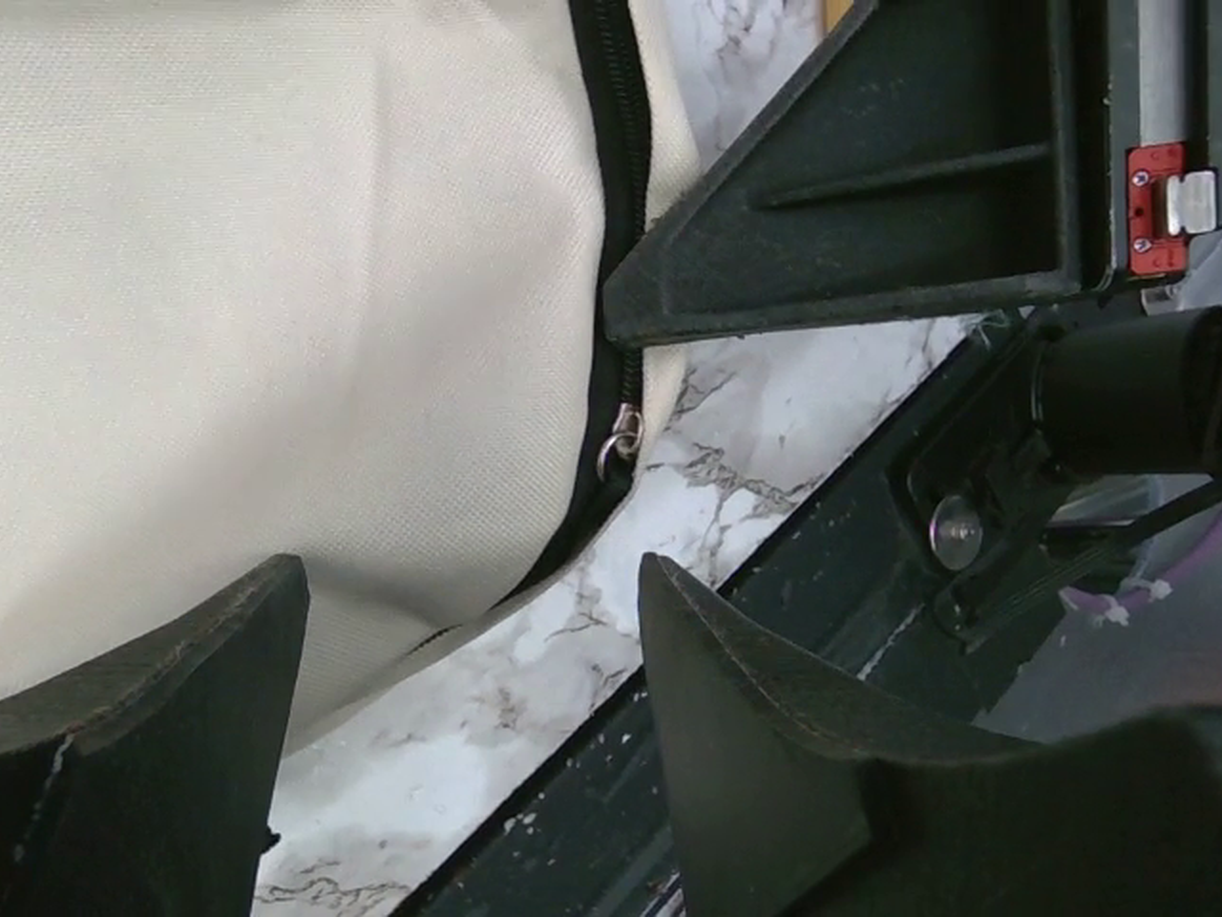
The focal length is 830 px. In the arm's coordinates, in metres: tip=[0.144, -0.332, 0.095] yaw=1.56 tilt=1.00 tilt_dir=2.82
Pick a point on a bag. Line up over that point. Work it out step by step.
Bag: at (149, 262)
Where the gripper would land: (428, 565)
Offset right in the picture ≈ -0.053 m
Offset up in the picture ≈ 0.057 m
Picture right, in the arm's axes = (cos(yaw), sin(yaw)) = (cos(1.56), sin(1.56)) = (0.011, 1.000)
Picture up, in the arm's axes = (-sin(yaw), cos(yaw)) = (-1.000, 0.011)
Move = offset right × picture right + offset up × picture up = -0.053 × (0.011, 1.000) + 0.057 × (-1.000, 0.011) = (-0.058, -0.052) m
Target = tip + move = (0.144, -0.332) + (-0.058, -0.052) = (0.086, -0.384) m
Length of the move = √((-0.058)² + (-0.052)²) = 0.078 m
Lined up before the move (within 0.02 m)? 0.078 ≥ 0.02, so no
